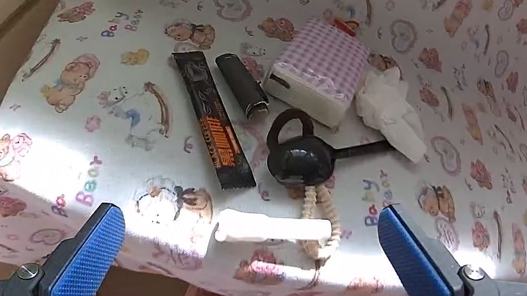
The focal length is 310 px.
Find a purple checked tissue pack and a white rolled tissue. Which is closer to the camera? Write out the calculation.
Purple checked tissue pack: pixel (317, 71), depth ≈ 18.0 cm
White rolled tissue: pixel (272, 229), depth ≈ 13.3 cm
Depths: 13.3 < 18.0
Answer: white rolled tissue
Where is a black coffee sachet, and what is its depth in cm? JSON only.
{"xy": [213, 120], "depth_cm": 16.6}
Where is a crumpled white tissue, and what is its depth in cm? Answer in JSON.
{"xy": [390, 109], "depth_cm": 19.5}
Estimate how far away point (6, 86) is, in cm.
21.7
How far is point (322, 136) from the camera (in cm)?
18.7
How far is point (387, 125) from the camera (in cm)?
19.0
